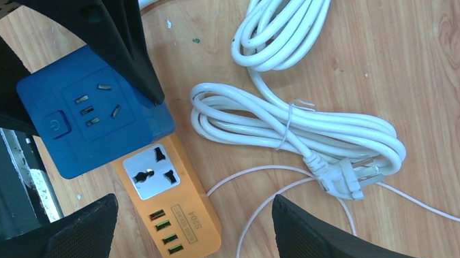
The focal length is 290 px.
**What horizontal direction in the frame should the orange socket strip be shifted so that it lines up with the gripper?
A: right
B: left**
A

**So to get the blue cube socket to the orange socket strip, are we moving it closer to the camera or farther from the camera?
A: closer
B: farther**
B

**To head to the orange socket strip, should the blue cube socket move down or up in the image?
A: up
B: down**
B

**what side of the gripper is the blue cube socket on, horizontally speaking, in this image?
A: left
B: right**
A

